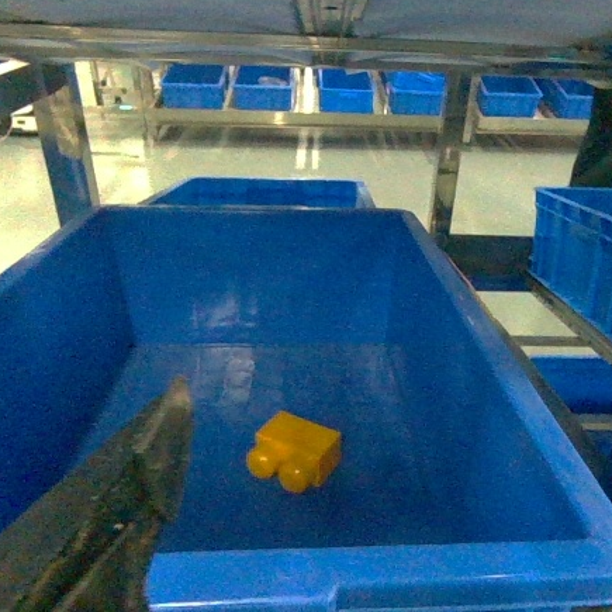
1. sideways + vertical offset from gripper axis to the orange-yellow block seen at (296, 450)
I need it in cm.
The gripper should go 5.3 centimeters left and 28.4 centimeters down.
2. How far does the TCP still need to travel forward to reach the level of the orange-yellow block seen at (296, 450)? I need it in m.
Close to 0.256 meters.
